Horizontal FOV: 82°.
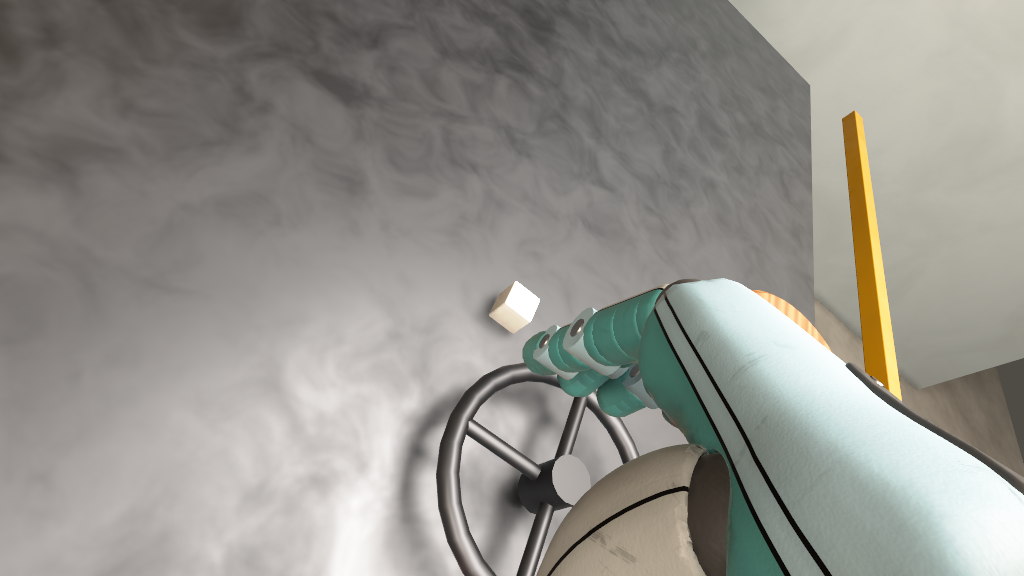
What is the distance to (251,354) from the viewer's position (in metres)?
0.40

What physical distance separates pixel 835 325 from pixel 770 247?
2363mm

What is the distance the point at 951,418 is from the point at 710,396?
3980 mm

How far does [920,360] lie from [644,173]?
9.635 ft

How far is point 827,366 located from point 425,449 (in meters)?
0.38

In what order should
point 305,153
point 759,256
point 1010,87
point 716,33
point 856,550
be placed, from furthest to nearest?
point 1010,87 → point 716,33 → point 759,256 → point 305,153 → point 856,550

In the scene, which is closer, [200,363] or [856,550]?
[856,550]

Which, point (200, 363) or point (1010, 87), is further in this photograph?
point (1010, 87)

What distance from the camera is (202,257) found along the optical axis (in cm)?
41.1

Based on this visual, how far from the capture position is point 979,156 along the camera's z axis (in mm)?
2241

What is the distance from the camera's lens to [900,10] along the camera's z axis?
2.01 meters

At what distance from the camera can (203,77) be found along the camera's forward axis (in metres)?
0.48

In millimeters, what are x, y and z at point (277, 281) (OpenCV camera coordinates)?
(-174, -5, 434)

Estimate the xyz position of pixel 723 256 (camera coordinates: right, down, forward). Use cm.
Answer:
(29.6, -4.4, 81.9)

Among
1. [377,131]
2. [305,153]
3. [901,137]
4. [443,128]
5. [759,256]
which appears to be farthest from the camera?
[901,137]

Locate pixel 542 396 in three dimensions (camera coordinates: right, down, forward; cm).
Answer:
(2.7, 9.7, 52.7)

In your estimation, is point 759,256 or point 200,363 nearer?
point 200,363

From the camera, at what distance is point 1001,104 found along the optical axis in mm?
2101

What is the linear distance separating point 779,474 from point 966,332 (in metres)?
3.44

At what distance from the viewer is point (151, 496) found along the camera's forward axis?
0.33 meters

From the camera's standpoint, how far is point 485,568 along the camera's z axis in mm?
376

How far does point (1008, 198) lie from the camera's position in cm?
231.0

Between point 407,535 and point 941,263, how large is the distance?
2.95 m
